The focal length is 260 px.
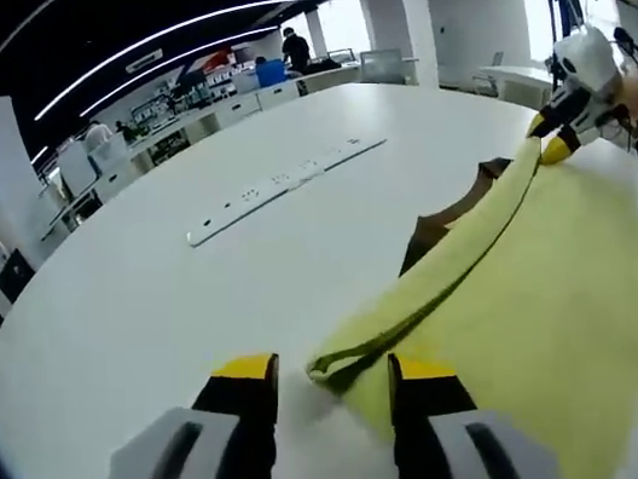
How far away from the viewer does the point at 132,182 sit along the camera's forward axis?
1577 mm

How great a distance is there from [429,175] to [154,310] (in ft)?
0.992

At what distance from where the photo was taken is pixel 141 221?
0.357m

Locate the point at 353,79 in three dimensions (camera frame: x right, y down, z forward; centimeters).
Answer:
(38.1, -188.5, 255.9)

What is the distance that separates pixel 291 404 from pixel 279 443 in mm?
23

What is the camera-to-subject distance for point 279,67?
1.996 m

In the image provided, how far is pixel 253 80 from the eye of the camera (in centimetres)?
217.7

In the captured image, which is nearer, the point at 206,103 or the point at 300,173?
the point at 300,173

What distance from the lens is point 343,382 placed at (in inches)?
4.56

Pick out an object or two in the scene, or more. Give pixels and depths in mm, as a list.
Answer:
- long white power strip (284,188): 292 mm
- yellow garment (537,290): 113 mm
- white table (150,303): 201 mm

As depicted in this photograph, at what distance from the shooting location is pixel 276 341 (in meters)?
0.146

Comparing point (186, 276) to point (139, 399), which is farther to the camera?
point (186, 276)

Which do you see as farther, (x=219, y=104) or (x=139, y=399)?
(x=219, y=104)

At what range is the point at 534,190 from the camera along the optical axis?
18.1 cm

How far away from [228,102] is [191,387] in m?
2.314

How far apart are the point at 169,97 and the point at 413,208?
665.8cm

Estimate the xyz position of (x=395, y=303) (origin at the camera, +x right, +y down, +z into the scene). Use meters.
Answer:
(0.043, 0.035, 0.135)

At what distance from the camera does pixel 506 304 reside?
4.54 inches
